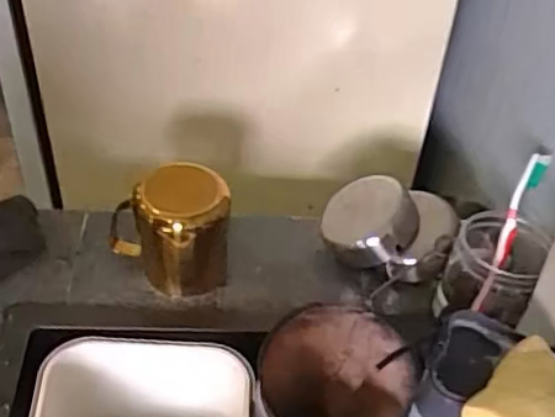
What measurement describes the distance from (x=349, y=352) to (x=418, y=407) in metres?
0.126

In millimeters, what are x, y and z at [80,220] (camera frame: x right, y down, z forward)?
(-217, 13, 754)

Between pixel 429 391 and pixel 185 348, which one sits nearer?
pixel 429 391

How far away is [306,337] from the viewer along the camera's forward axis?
65.0 centimetres

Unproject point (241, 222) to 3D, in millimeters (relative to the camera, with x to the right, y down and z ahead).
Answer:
(-41, 16, 773)

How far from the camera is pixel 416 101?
878mm

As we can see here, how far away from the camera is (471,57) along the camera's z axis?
2.992ft

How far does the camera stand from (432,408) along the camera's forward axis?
20.01 inches

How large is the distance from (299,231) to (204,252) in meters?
0.122

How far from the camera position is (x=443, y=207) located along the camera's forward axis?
0.736 meters

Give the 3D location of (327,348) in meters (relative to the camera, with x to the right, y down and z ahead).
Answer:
(0.046, 0.131, 0.645)

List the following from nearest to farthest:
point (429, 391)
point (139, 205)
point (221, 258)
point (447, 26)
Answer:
point (429, 391)
point (139, 205)
point (221, 258)
point (447, 26)

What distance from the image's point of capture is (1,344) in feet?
2.066

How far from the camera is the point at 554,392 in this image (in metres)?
0.484

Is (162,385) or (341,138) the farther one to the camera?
(341,138)

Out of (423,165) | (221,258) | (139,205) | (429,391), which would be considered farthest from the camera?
(423,165)

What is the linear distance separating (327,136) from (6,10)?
0.413 meters

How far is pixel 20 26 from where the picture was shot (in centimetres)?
79.4

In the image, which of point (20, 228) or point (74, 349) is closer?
point (74, 349)

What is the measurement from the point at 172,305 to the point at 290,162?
0.323 meters

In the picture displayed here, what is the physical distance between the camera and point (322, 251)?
0.748m

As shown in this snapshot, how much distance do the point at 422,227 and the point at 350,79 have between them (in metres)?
0.220

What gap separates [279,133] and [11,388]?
46.5 cm
